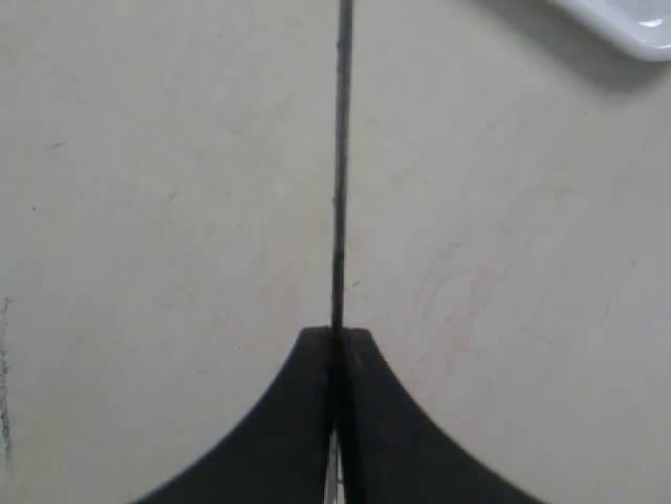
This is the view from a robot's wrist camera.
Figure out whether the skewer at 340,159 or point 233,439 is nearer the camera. point 233,439
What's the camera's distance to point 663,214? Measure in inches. 9.4
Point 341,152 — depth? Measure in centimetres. 21.3
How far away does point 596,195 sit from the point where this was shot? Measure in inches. 9.1
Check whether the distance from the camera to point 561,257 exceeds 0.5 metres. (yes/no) no
